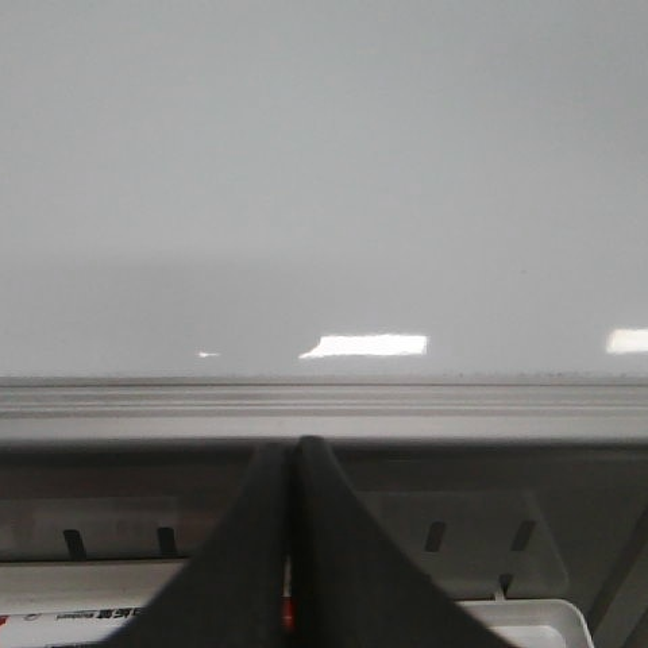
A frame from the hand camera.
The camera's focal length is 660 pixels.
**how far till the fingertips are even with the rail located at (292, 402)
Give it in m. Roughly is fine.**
~0.07 metres

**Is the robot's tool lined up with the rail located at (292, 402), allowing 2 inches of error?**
yep

